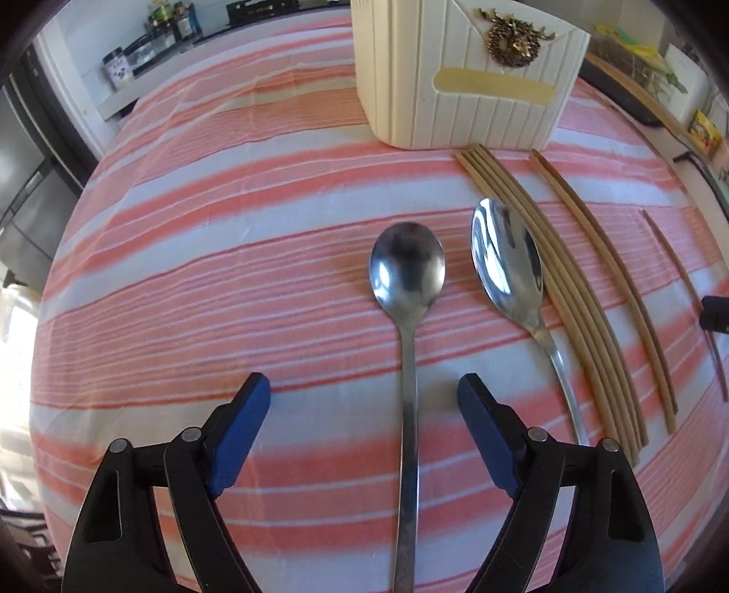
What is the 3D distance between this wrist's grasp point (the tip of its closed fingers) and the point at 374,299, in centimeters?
3.7

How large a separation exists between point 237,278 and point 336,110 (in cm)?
17.1

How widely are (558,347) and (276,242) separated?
16.1 cm

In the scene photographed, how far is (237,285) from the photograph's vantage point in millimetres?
139

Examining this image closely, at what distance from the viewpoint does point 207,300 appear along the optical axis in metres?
0.14

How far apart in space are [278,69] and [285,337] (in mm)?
354

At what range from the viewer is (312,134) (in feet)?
0.61

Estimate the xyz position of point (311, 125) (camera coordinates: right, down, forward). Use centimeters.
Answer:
(-4.0, -14.2, 19.2)

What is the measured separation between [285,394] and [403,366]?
0.05 m

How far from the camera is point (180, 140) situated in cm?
20.8

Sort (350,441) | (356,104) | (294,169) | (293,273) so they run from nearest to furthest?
(350,441) < (293,273) < (294,169) < (356,104)

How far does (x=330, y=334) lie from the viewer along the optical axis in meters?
0.13

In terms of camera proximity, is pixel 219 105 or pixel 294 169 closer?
pixel 294 169

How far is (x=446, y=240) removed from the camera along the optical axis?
0.14m

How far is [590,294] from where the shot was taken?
0.12 m

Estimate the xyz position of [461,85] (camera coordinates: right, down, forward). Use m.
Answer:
(0.062, -0.133, 0.127)

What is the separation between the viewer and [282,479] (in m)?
0.10

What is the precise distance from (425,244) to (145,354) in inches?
6.39

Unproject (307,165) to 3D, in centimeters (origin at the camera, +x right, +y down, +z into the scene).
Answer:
(-3.7, -9.1, 17.1)

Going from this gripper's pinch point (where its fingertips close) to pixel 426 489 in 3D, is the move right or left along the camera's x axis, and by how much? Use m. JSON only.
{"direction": "right", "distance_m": 0.027}

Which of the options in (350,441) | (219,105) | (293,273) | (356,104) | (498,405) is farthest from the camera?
(219,105)

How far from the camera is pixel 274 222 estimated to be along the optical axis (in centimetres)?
15.3

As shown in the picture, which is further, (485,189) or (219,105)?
(219,105)

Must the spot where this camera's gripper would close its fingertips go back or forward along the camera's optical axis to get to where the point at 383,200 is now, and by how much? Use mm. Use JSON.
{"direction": "forward", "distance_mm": 25}

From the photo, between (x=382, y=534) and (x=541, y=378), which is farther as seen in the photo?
(x=541, y=378)

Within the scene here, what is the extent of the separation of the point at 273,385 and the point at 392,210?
11.1 centimetres

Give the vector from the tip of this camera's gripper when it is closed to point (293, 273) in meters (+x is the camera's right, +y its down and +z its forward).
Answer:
(-0.034, -0.049, 0.009)
